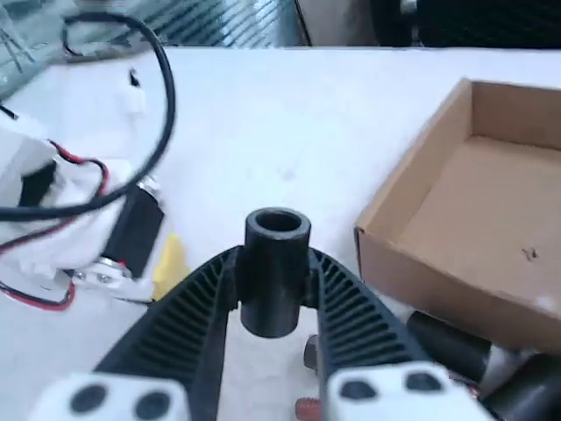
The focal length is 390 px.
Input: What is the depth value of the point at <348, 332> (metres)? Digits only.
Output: 0.094
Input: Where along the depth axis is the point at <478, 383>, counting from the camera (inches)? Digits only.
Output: 6.8
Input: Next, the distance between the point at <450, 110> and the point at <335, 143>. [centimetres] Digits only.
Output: 10.6
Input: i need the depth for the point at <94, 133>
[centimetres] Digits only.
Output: 46.7
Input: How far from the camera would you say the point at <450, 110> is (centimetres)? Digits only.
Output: 25.6
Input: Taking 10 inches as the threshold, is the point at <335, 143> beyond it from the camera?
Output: yep
